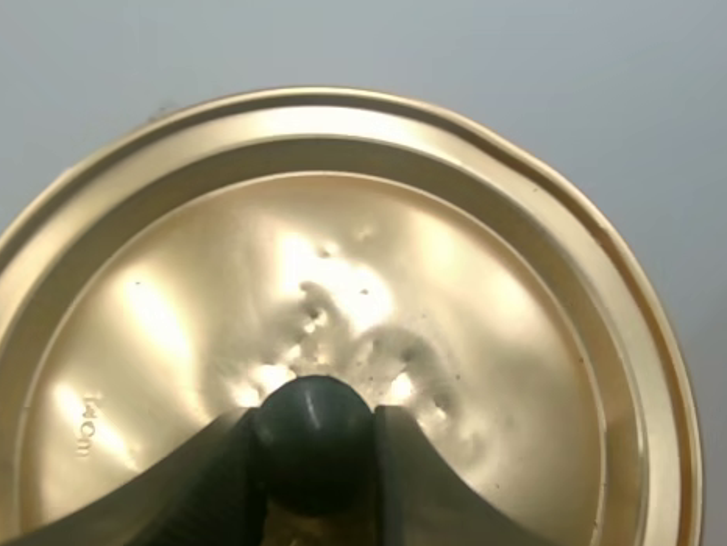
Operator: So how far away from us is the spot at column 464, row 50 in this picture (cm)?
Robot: 34.3 cm
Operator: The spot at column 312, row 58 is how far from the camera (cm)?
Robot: 32.6 cm
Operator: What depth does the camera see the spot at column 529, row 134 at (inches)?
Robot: 14.4 in
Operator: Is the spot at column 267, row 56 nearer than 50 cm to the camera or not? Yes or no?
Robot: Yes
